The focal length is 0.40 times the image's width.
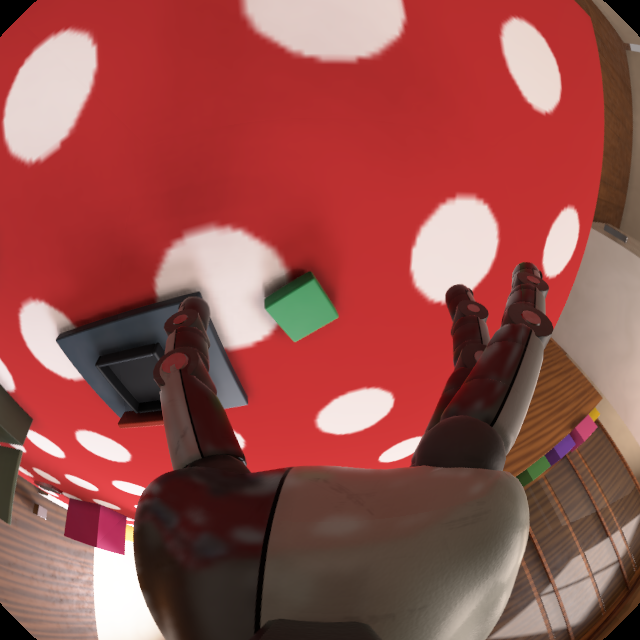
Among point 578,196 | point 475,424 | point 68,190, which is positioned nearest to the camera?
point 475,424

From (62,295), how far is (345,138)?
272 millimetres

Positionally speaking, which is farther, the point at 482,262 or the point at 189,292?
the point at 482,262

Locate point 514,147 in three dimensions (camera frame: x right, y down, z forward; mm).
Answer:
(187, -165, 157)

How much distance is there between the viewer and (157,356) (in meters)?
0.184

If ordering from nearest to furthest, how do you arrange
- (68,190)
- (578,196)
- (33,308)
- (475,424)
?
(475,424) < (68,190) < (33,308) < (578,196)

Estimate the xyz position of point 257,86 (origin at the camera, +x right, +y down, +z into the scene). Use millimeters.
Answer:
(-39, -146, 111)

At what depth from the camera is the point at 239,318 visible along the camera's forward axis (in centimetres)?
21.1

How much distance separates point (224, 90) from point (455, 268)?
246mm

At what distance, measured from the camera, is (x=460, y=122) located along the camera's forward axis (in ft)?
0.466

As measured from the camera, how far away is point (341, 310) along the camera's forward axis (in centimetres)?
22.9

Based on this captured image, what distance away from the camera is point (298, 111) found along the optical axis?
5.00 inches

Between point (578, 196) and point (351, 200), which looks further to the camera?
point (578, 196)

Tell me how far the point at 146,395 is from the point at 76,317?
0.362 feet

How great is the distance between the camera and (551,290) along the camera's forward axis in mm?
294

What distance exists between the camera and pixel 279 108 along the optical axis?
0.405 feet

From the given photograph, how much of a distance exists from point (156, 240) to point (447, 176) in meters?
0.232

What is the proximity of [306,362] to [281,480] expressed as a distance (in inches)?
8.85

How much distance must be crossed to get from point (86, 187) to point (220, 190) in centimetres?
10.9

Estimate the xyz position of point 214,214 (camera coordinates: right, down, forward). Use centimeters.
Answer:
(-7.3, -7.3, 15.7)

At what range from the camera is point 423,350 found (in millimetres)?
290

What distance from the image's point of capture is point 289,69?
107 mm

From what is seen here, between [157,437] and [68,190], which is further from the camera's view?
[157,437]
